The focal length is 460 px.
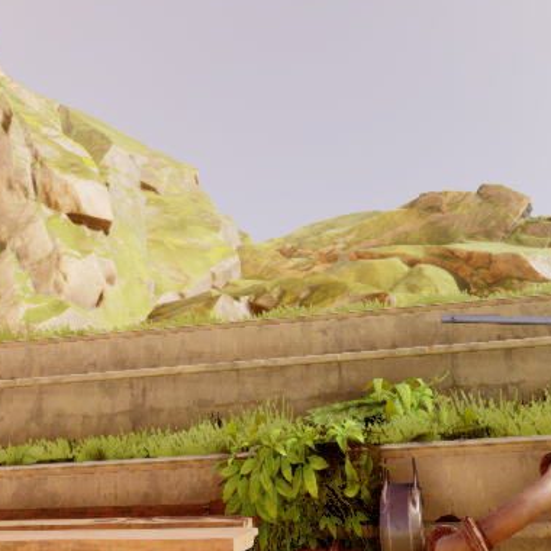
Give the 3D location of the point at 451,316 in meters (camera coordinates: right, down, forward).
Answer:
(2.21, 0.50, 5.61)

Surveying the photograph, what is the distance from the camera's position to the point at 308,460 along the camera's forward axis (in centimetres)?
391

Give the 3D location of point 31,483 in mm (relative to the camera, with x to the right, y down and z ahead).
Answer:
(-2363, 2019, 5071)

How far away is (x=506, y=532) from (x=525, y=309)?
3.36 meters

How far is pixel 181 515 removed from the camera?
4.30 metres

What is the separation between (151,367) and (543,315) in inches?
196

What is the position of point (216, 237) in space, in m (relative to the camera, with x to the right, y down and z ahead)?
(-2.21, -1.59, 18.63)

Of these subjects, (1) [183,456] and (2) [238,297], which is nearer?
(1) [183,456]

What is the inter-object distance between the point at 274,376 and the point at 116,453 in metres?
1.93

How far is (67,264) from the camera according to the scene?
1118 cm

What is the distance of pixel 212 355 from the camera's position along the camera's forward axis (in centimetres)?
619

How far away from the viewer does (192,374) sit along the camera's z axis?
20.2 feet

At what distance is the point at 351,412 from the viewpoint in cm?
485

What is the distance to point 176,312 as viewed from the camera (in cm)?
1127

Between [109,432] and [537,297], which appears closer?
[537,297]

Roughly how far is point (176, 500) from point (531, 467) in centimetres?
299

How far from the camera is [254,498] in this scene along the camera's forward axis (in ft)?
12.8

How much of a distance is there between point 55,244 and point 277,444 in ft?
30.0

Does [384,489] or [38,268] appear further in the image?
[38,268]

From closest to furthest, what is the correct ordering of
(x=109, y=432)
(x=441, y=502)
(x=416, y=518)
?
(x=416, y=518) < (x=441, y=502) < (x=109, y=432)

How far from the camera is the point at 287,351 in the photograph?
5.98m

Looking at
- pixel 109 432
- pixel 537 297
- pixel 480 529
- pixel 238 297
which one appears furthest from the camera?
pixel 238 297

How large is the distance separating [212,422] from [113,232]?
9837mm
